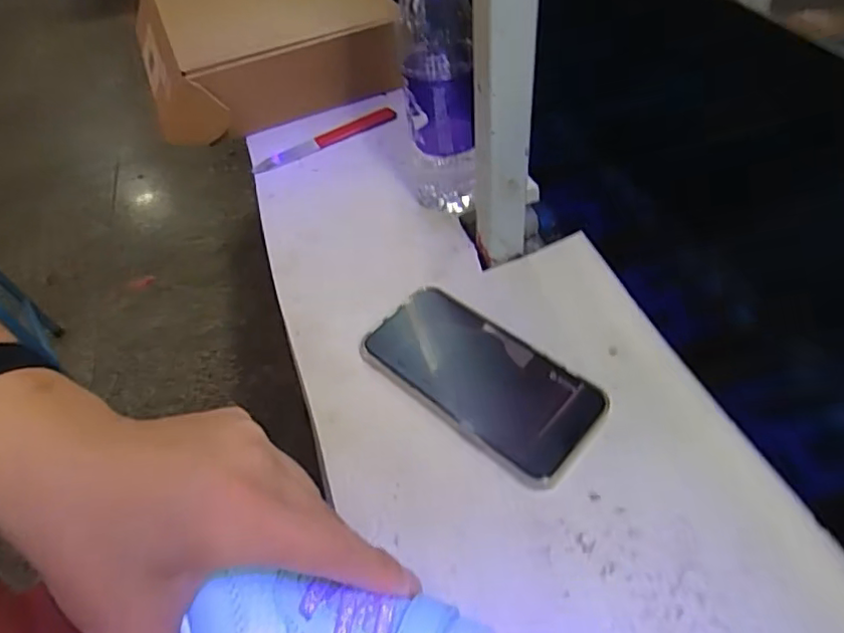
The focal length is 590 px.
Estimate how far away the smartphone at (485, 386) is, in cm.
40.6
